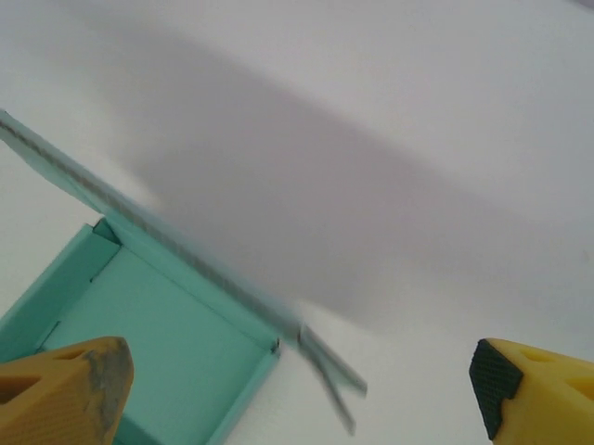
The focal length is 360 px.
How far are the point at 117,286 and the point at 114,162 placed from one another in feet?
0.330

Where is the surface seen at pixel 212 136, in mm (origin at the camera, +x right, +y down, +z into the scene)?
(-72, -70, 299)

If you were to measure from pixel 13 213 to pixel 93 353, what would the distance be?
0.877 feet

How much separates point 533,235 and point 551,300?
0.164 ft

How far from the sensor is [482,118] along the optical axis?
1.000 ft

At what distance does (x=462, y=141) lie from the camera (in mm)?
299

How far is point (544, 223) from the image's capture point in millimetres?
278

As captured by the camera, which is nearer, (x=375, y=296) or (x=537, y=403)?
(x=537, y=403)

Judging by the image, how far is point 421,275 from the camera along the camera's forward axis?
0.874ft

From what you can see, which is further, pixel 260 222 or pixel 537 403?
pixel 260 222

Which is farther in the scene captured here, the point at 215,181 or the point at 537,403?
the point at 215,181

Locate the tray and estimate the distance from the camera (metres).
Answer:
(158,352), 0.250 metres

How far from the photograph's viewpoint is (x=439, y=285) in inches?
10.41

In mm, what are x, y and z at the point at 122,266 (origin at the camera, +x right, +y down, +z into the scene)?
(-130, 33, 267)

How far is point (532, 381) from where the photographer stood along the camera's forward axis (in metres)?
0.071

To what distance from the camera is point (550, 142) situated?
11.76 inches

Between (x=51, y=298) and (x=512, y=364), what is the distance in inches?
10.62

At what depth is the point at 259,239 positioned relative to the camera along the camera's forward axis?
0.899 feet
